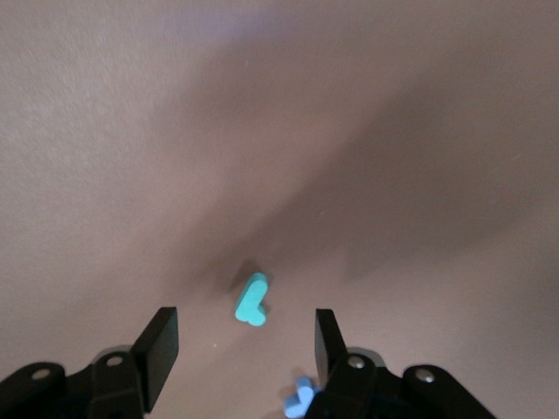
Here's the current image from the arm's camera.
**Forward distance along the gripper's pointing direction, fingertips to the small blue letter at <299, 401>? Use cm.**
4.1 cm

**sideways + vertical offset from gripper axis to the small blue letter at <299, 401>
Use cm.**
2.7 cm to the right, then 6.7 cm down

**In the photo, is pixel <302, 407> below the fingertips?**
yes

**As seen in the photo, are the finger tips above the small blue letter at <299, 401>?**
yes

